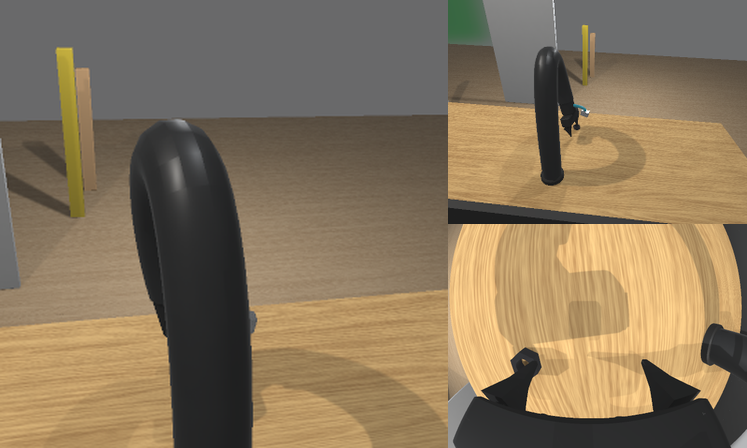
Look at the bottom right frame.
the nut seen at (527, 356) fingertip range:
6.6 centimetres
